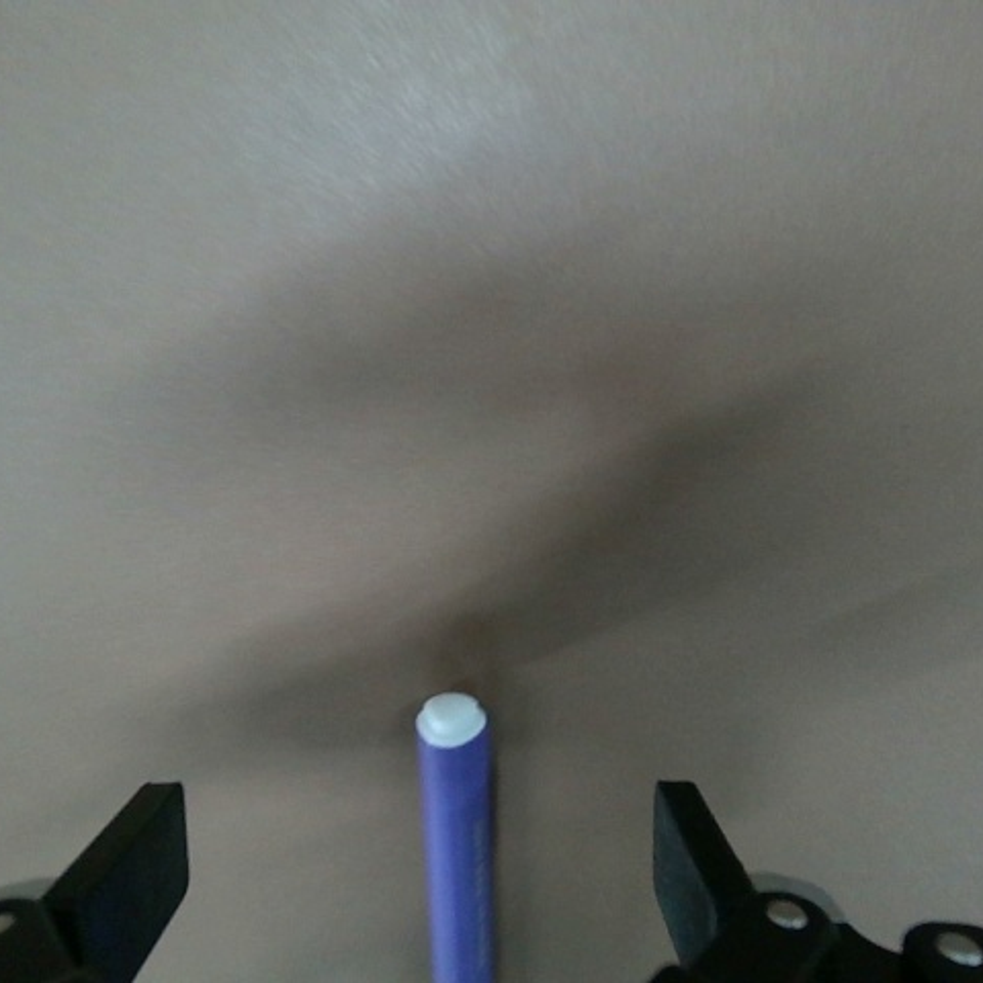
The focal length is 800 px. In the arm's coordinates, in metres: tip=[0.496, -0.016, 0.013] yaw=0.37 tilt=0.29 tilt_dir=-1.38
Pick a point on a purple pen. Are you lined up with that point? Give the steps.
Purple pen: at (459, 859)
Where the gripper would land: (426, 765)
Error right in the image ≈ 0.007 m
Error up in the image ≈ -0.029 m
Image right, in the arm's axes = (cos(yaw), sin(yaw)) = (cos(0.37), sin(0.37)) = (0.932, 0.362)
Image up, in the arm's axes = (-sin(yaw), cos(yaw)) = (-0.362, 0.932)
Move = error right × image right + error up × image up = 0.007 × (0.932, 0.362) + (-0.029) × (-0.362, 0.932) = (0.017, -0.024) m
Target = tip + move = (0.496, -0.016) + (0.017, -0.024) = (0.513, -0.040) m
Distance to move = √(0.017² + (-0.024)²) = 0.029 m
Lined up (within 0.02 m)? 0.029 ≥ 0.02, so no
